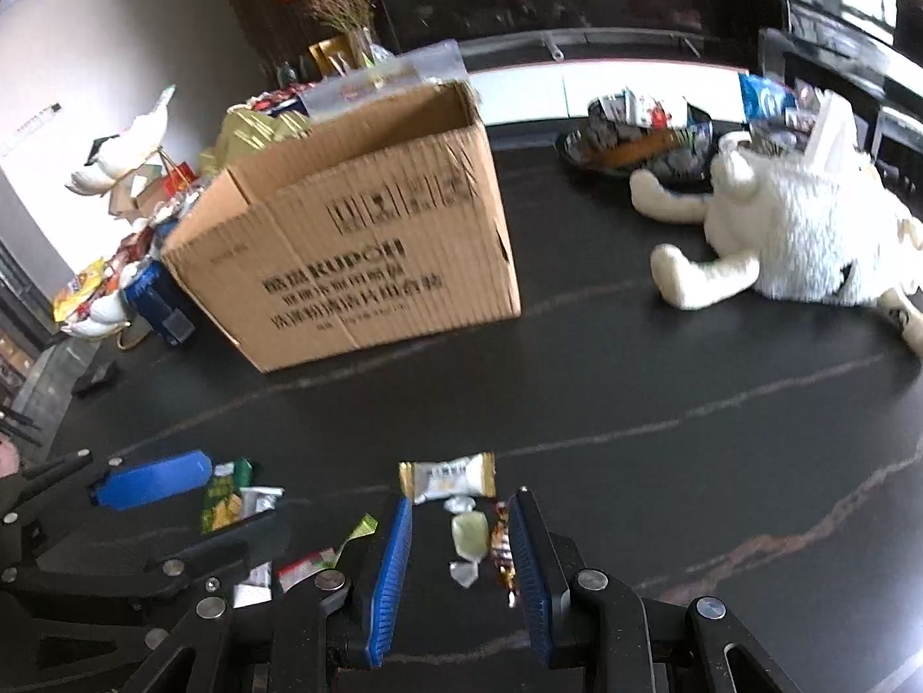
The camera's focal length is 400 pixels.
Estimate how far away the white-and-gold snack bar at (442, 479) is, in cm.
24.6
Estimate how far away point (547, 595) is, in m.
0.07
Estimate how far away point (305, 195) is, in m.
0.20
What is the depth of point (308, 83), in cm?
113.5
